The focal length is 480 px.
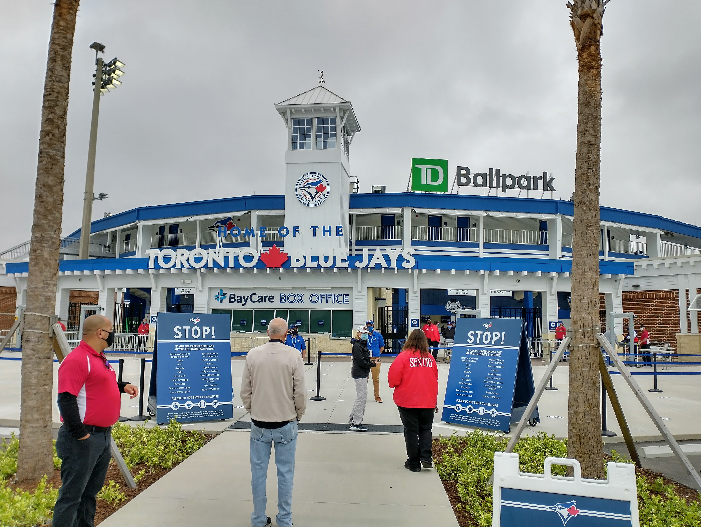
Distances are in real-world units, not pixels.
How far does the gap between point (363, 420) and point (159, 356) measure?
3.86 meters

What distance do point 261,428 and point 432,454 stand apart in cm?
306

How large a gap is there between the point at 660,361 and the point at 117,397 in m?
19.0

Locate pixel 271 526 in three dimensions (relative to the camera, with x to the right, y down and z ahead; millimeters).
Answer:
(-740, 2467, 4484)

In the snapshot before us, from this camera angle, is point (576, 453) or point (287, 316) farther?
point (287, 316)

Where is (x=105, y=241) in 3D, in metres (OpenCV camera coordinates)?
(-21.62, -1.99, 42.28)

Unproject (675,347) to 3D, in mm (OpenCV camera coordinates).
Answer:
(18620, 4836, 27422)

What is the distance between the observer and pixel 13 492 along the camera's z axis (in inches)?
196

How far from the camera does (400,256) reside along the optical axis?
24000 millimetres

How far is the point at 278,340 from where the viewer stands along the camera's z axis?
15.6 feet

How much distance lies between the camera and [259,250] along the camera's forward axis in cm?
2745

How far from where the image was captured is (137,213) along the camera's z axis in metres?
33.6

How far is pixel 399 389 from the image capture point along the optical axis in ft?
20.4

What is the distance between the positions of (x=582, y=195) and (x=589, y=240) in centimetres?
53

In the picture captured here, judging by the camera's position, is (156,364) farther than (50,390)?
Yes

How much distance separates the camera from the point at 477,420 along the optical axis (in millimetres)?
8352

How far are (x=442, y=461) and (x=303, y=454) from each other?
192 centimetres

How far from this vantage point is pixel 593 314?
16.7 feet

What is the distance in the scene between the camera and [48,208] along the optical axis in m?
5.55

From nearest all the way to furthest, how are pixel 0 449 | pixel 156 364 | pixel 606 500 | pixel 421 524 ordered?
pixel 606 500 < pixel 421 524 < pixel 0 449 < pixel 156 364

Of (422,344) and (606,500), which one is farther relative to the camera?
(422,344)

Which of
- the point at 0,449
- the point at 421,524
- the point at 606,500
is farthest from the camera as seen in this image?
the point at 0,449

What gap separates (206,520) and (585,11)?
6.72 m
